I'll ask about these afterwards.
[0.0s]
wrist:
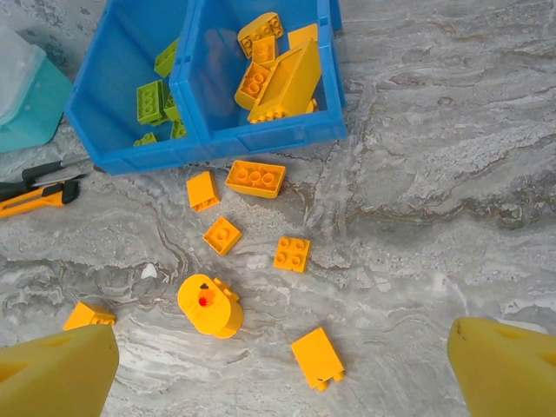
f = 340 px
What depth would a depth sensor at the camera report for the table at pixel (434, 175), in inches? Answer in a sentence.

The distance from the camera to the table at pixel (434, 175) is 12.9 inches.

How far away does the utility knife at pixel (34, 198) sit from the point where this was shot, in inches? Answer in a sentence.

The distance between the lens and the utility knife at pixel (34, 198) is 19.4 inches.

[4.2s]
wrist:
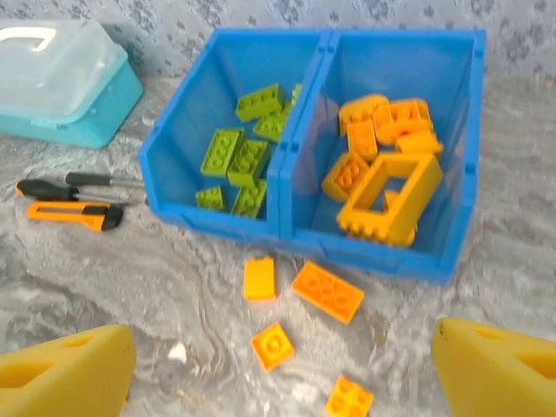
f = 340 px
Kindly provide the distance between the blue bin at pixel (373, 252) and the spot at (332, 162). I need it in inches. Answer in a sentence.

The distance of the blue bin at pixel (373, 252) from the spot at (332, 162) is about 5.9 inches.

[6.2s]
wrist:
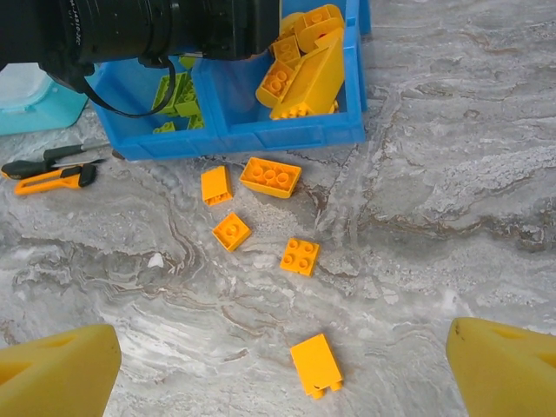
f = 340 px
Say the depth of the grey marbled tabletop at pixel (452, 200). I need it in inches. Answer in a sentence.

The grey marbled tabletop at pixel (452, 200) lies at roughly 12.3 inches from the camera.

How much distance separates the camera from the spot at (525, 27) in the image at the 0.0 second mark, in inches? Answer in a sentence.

Seen from the camera, the spot at (525, 27) in the image at the 0.0 second mark lies at a depth of 14.3 inches.

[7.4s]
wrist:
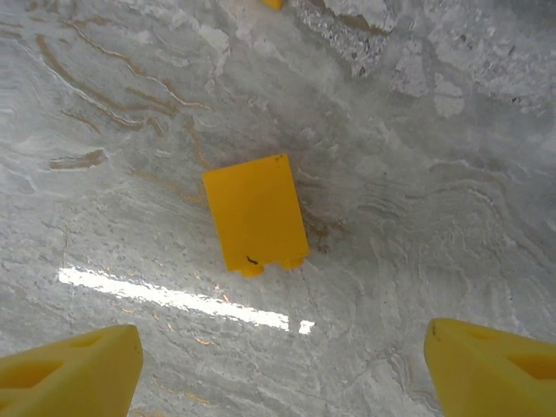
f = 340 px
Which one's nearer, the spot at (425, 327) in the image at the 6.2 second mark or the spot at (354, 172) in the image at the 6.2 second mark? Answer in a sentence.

In the depth comparison of the spot at (425, 327) in the image at the 6.2 second mark and the spot at (354, 172) in the image at the 6.2 second mark, the closer one is the spot at (425, 327) in the image at the 6.2 second mark.

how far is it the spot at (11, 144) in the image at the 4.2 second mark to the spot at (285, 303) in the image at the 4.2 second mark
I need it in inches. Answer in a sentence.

Between the spot at (11, 144) in the image at the 4.2 second mark and the spot at (285, 303) in the image at the 4.2 second mark, the distance is 22.0 inches.

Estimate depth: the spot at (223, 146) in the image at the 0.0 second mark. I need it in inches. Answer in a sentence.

The z-distance from the camera to the spot at (223, 146) in the image at the 0.0 second mark is 14.6 inches.

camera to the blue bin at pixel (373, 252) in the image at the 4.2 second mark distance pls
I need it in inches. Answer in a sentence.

The blue bin at pixel (373, 252) in the image at the 4.2 second mark lies at roughly 11.7 inches from the camera.

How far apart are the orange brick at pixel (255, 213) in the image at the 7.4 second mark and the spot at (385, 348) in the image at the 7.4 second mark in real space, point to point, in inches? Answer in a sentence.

As the crow flies, the orange brick at pixel (255, 213) in the image at the 7.4 second mark to the spot at (385, 348) in the image at the 7.4 second mark is 3.2 inches.

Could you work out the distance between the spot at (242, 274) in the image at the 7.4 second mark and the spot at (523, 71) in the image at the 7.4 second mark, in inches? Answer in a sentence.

Between the spot at (242, 274) in the image at the 7.4 second mark and the spot at (523, 71) in the image at the 7.4 second mark, the distance is 5.2 inches.

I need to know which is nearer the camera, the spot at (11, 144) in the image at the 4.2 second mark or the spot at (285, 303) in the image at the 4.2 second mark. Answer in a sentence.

Of the spot at (11, 144) in the image at the 4.2 second mark and the spot at (285, 303) in the image at the 4.2 second mark, the one in front from the camera's view is the spot at (285, 303) in the image at the 4.2 second mark.

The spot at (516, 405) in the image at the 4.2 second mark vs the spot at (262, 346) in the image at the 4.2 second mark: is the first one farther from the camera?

nope

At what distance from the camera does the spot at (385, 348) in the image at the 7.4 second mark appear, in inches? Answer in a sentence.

From the lens, the spot at (385, 348) in the image at the 7.4 second mark is about 5.7 inches away.

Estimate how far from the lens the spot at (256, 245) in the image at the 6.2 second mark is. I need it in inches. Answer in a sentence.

Measured from the camera, the spot at (256, 245) in the image at the 6.2 second mark is 14.0 inches away.

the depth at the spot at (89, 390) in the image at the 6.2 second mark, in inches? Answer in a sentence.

Judging by eye, the spot at (89, 390) in the image at the 6.2 second mark is 3.2 inches from the camera.

